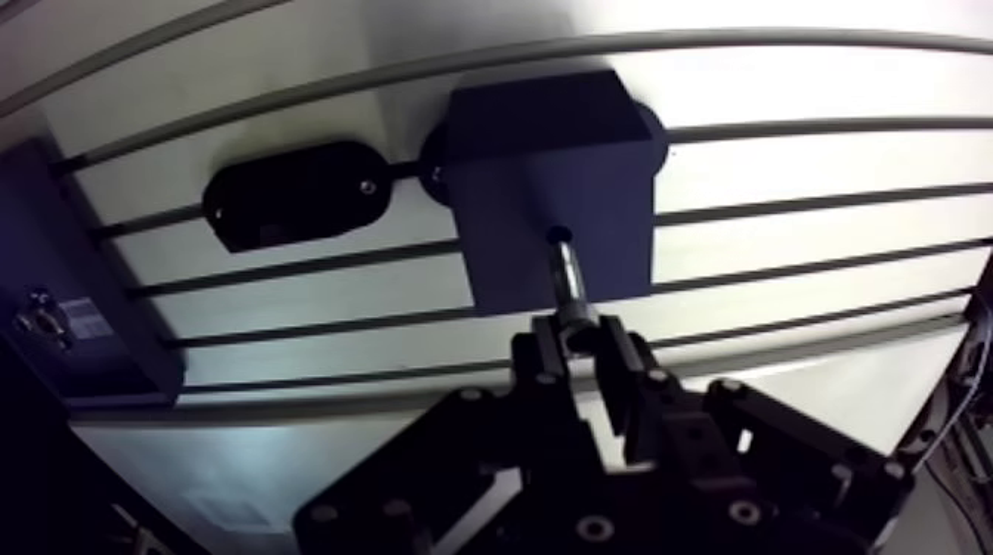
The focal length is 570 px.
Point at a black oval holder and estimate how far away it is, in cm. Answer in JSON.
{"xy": [296, 194], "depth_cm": 26.4}
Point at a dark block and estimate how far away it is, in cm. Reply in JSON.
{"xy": [554, 164], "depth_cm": 19.1}
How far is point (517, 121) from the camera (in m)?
0.208
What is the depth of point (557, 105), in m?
0.214
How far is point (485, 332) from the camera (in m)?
0.347
